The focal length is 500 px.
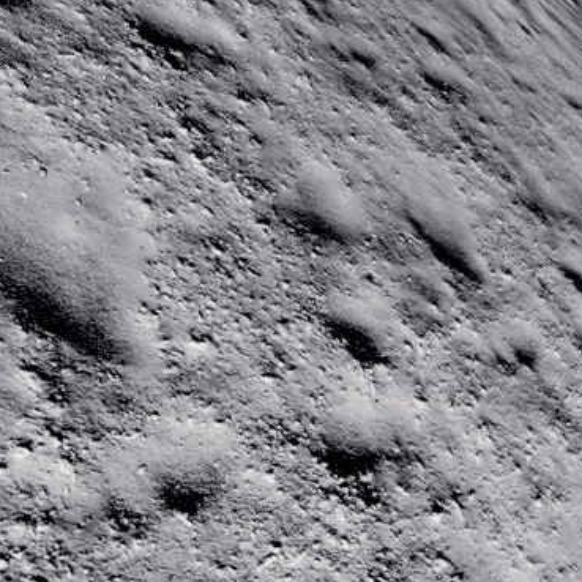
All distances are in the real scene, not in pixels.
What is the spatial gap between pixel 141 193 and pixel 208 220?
1.82ft

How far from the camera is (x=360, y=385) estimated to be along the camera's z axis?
4118 millimetres

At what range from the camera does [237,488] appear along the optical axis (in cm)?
314

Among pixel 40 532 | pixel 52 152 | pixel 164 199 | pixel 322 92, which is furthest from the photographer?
pixel 322 92

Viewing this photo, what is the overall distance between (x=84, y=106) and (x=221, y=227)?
4.53ft

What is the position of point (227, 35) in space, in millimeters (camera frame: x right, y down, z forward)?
(-666, -2517, 5574)

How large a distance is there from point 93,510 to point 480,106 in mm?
7615

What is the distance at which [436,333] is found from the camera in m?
4.95

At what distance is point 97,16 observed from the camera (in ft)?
15.4

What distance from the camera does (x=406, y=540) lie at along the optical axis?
361 centimetres

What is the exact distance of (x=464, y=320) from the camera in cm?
529

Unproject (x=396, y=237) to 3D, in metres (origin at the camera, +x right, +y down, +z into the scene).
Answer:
(1.06, -0.50, 5.37)

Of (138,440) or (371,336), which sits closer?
(138,440)

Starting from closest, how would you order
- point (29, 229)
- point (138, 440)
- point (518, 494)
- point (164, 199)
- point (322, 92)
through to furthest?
point (138, 440)
point (29, 229)
point (164, 199)
point (518, 494)
point (322, 92)

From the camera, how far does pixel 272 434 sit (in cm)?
347

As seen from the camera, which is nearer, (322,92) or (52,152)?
(52,152)

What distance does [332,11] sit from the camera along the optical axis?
7057 mm

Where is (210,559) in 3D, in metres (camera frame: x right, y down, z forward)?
(-0.49, 1.63, 2.83)

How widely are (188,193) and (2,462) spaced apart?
2.47 metres

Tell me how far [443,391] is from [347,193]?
2.17 metres

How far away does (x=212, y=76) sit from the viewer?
201 inches

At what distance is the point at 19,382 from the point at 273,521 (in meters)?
1.81
